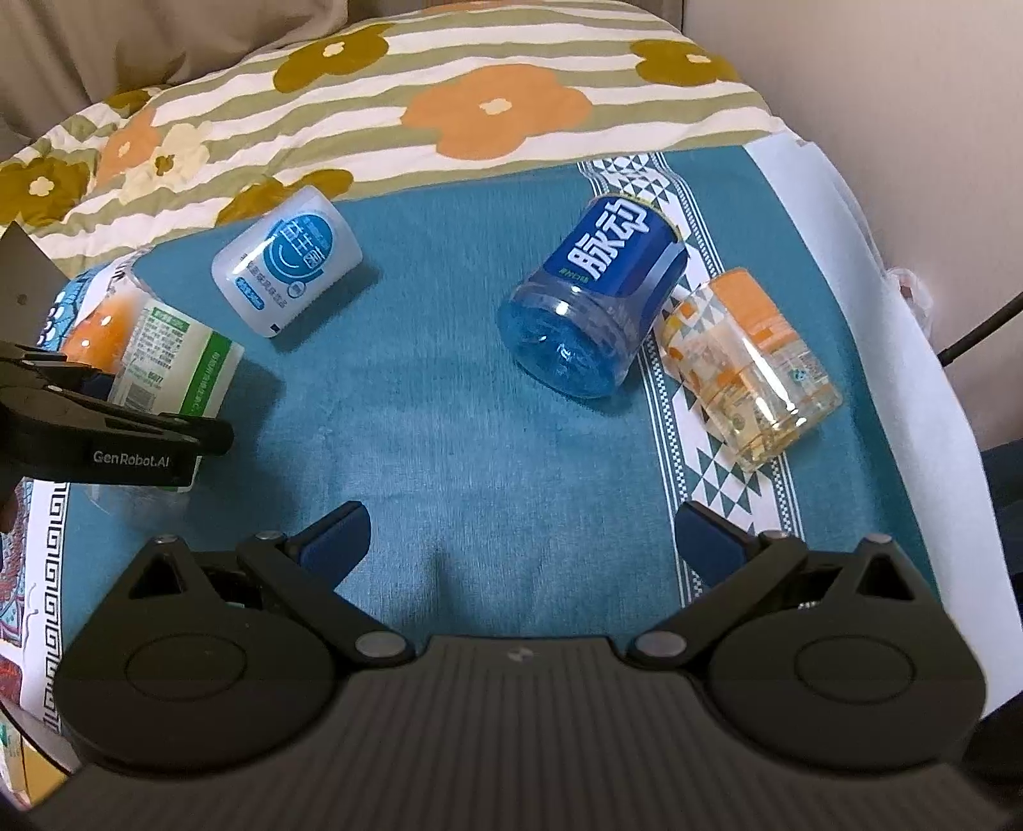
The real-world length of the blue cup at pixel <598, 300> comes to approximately 9.8 centimeters.
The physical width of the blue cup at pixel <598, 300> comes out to 5.3 centimeters.
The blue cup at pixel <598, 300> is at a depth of 18.2 centimeters.
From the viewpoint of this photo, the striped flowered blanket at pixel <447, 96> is 63.4 centimeters away.
